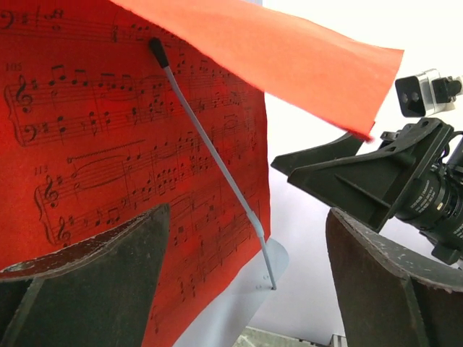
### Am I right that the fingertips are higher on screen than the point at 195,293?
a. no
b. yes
b

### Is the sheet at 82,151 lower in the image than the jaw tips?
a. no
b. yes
a

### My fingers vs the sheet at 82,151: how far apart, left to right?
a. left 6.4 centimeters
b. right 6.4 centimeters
a

